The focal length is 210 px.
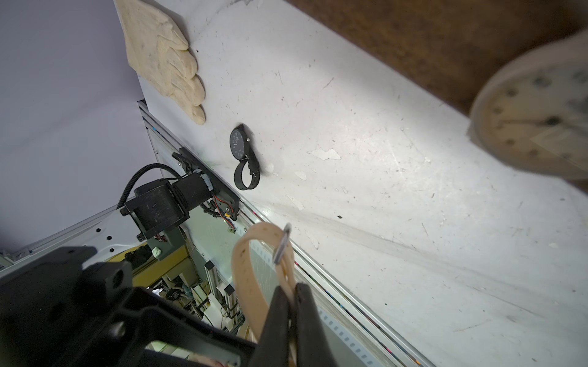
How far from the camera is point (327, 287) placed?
12.94 inches

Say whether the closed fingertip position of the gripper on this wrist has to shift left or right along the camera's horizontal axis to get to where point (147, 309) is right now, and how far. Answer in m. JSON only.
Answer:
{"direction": "left", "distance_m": 0.070}

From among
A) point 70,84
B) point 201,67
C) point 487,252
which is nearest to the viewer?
point 487,252

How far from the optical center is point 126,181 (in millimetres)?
634

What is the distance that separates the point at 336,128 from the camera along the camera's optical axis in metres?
0.191

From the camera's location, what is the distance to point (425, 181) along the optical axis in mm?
160

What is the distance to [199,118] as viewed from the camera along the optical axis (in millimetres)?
340

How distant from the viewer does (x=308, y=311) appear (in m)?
0.075

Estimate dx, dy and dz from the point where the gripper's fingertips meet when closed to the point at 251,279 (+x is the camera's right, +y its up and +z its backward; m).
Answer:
(-0.022, 0.000, -0.016)

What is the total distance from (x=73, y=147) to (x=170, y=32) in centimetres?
42.8

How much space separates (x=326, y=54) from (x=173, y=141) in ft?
1.510

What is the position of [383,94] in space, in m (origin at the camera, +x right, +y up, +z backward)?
(0.069, 0.059, -0.152)

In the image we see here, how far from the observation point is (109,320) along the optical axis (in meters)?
0.090

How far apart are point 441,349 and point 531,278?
5.31 inches

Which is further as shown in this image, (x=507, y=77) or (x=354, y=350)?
(x=354, y=350)

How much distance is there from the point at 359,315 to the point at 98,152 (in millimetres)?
693

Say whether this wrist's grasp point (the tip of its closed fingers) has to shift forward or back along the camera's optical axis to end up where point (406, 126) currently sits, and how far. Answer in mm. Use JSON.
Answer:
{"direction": "forward", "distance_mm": 57}

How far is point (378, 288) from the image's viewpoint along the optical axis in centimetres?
24.7

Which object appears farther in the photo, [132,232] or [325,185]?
[132,232]

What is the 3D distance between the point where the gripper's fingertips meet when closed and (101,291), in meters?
0.088

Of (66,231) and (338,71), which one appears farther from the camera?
(66,231)

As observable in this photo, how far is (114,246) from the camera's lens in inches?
12.58

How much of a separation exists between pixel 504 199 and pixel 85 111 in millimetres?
717

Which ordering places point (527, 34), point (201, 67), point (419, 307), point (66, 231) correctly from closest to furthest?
point (527, 34) → point (419, 307) → point (201, 67) → point (66, 231)

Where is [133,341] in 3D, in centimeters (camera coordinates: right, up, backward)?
(-6.7, -6.5, -8.8)

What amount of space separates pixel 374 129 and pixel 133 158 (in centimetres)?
69.7

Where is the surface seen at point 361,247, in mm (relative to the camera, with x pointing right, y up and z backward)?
(81, -73, -236)
